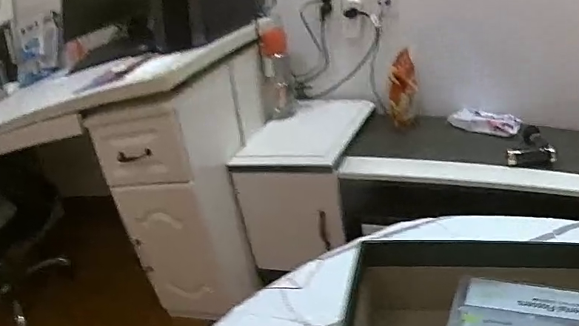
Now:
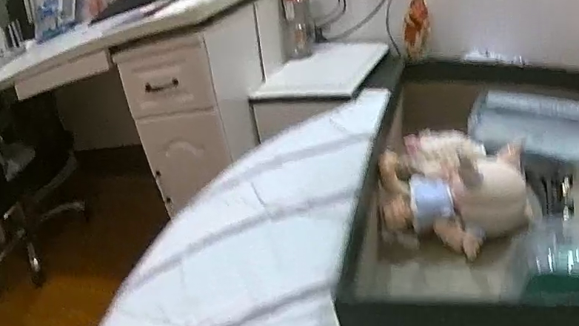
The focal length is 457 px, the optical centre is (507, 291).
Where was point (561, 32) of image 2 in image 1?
[555, 88]
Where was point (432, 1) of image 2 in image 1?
[418, 57]
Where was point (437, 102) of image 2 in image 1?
[410, 286]
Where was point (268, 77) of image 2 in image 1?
[247, 140]
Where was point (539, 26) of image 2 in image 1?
[531, 82]
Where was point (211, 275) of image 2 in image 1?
out of view
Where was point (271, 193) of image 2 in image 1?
out of view
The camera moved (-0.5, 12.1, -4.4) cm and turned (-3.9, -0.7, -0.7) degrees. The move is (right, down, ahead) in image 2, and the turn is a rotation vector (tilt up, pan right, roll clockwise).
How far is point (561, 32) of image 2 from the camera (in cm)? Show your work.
Same point in image 1: (555, 88)
Lens distortion: too large to triangulate
Depth ~ 122.4 cm
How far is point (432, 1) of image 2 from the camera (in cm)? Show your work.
Same point in image 1: (418, 57)
Lens distortion: too large to triangulate
Depth ~ 114.8 cm
